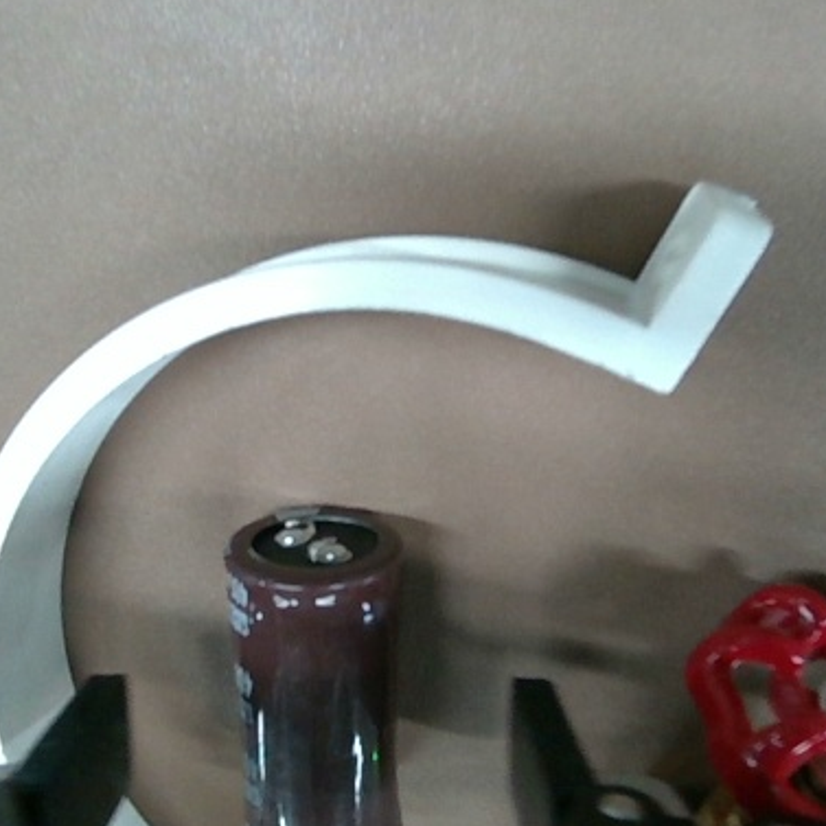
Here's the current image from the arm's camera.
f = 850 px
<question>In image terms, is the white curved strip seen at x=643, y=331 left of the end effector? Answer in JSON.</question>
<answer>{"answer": false}</answer>
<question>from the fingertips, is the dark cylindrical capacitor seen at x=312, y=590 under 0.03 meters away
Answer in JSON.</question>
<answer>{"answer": false}</answer>
